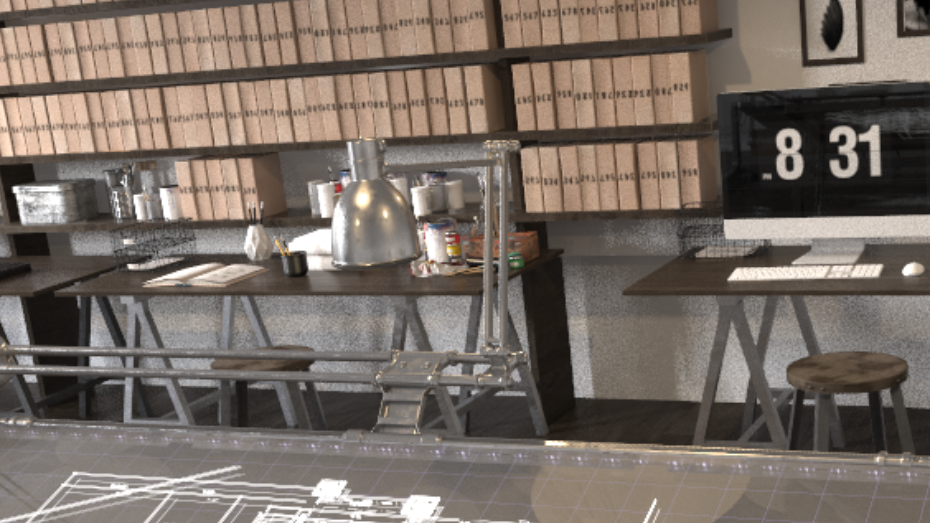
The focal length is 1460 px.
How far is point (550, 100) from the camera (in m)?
4.896
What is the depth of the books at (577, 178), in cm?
497.9
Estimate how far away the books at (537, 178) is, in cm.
503.8
